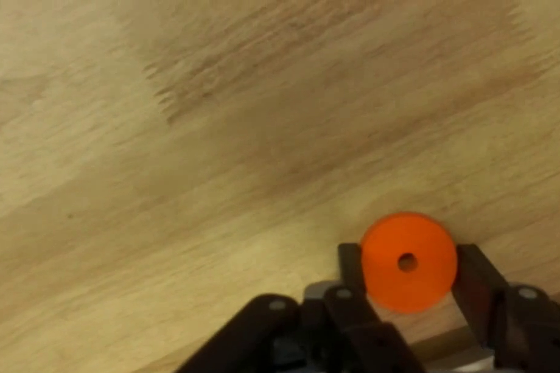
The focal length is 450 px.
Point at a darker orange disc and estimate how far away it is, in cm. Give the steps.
Location: (409, 253)
Edges: (402, 212), (416, 311)
Apparent size = √((416 − 402)² + (311 − 212)²) = 100 px
Actual size ≈ 3.6 cm
Depth = focal length × actual size ÷ apparent size = 450 × 3.6 ÷ 100 = 16.2 cm
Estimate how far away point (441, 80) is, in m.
0.163
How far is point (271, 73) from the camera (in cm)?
16.3
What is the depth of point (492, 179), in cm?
16.7
